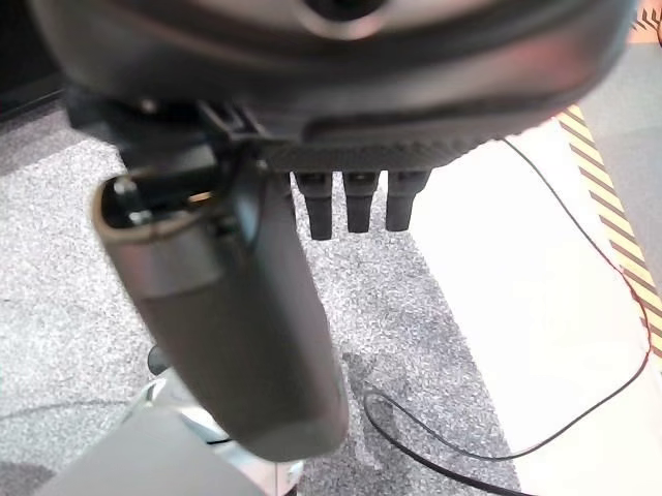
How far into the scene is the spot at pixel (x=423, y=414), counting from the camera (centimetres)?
49.0 cm
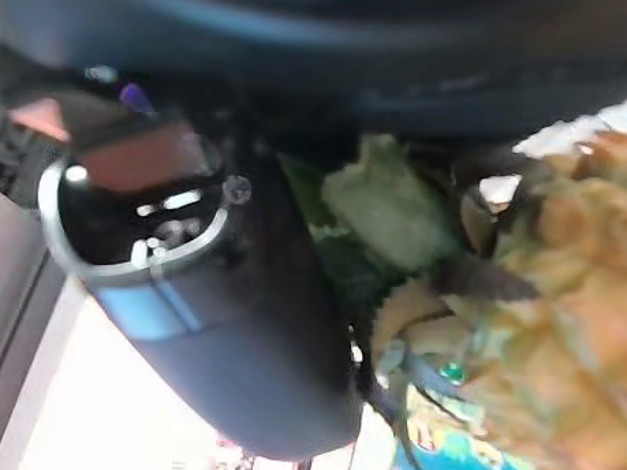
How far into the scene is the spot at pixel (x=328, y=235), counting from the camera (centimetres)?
8.6 cm
